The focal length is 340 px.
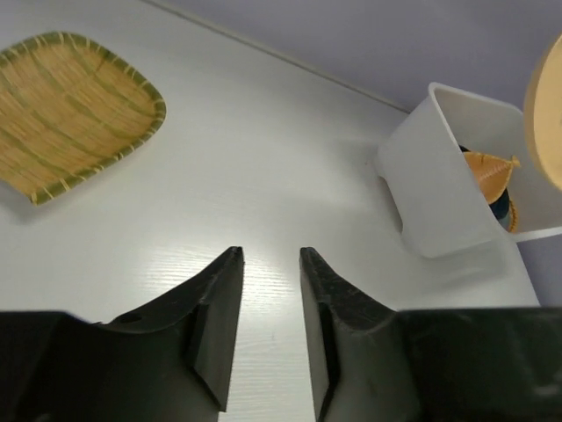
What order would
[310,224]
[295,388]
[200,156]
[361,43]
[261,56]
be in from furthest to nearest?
[361,43] → [261,56] → [310,224] → [200,156] → [295,388]

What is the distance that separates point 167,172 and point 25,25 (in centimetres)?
24.8

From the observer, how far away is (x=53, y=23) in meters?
0.438

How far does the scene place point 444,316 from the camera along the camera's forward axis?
3.4cm

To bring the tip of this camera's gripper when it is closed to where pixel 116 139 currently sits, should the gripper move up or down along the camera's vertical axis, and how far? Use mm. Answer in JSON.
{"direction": "up", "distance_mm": 106}

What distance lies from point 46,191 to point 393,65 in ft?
2.195

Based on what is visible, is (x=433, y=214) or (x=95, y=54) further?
(x=433, y=214)

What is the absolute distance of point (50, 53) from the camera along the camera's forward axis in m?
0.390

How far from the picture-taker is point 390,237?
1.931 ft

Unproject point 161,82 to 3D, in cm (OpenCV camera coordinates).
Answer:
(-17.4, -19.0, 48.4)

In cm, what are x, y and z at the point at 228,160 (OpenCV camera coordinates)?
(-7.7, -7.9, 48.7)

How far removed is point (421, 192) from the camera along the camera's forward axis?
55.4cm

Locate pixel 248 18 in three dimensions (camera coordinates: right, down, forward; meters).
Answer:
(-0.061, -0.349, 0.604)

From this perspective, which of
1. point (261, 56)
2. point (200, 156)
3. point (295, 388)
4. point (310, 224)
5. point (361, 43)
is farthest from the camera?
point (361, 43)

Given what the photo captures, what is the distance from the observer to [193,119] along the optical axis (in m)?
0.486

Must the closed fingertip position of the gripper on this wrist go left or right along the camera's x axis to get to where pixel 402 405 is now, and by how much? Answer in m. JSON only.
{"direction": "right", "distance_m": 0.017}

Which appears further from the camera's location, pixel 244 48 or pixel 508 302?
pixel 508 302

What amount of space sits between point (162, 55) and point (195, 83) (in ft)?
0.200

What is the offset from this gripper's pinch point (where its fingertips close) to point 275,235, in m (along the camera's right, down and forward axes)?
(-0.005, 0.010, 0.325)

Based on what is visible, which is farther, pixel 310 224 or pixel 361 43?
pixel 361 43

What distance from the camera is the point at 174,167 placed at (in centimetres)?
44.0

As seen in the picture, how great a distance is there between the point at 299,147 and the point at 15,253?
40.4 centimetres

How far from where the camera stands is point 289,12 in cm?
59.9

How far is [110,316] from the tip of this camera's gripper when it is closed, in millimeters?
263

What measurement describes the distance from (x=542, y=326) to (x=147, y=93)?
1.559 ft

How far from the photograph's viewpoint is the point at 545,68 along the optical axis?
0.325m

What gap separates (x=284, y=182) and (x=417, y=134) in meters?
0.227
